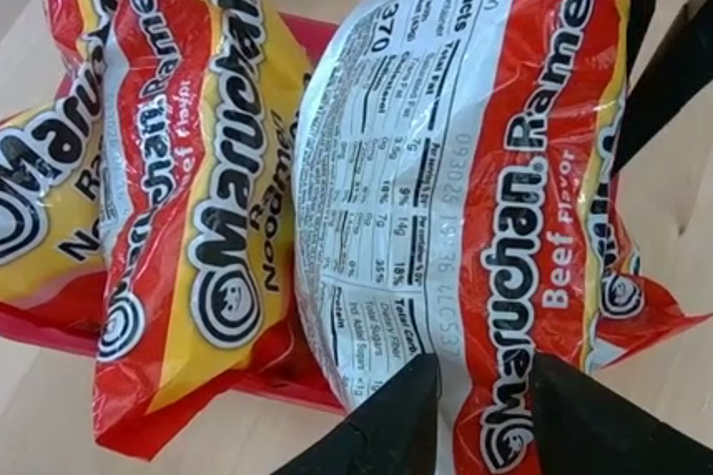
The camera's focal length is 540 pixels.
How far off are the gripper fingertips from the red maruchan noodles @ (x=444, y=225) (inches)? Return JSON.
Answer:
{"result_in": 1.2}
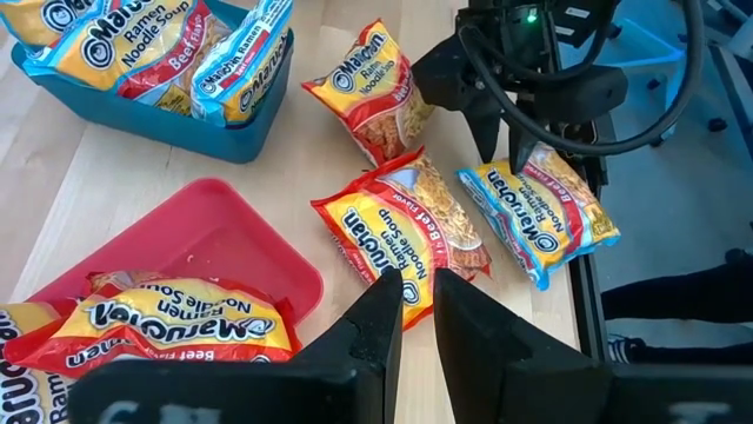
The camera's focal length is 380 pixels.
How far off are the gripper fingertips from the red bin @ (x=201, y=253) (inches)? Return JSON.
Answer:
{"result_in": 10.2}
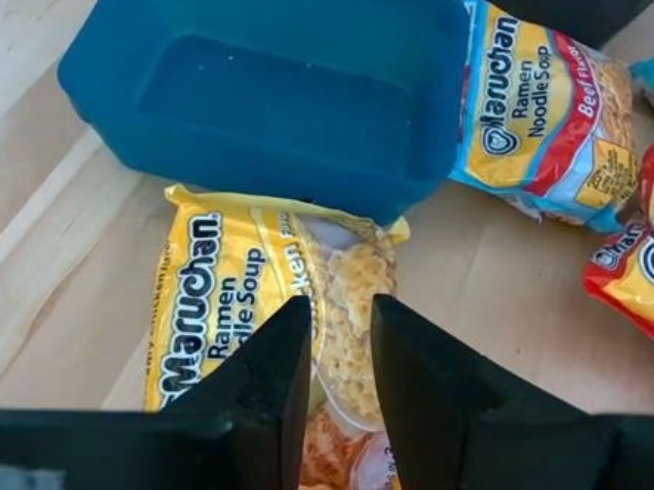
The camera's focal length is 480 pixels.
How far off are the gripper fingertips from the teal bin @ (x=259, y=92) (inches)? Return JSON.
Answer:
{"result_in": 8.8}
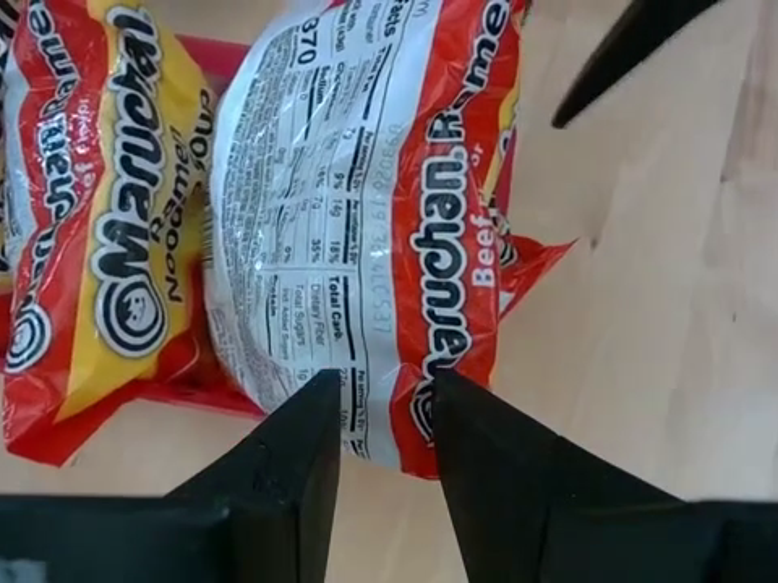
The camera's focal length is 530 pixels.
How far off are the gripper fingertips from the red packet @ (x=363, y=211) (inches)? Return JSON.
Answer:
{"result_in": 1.5}
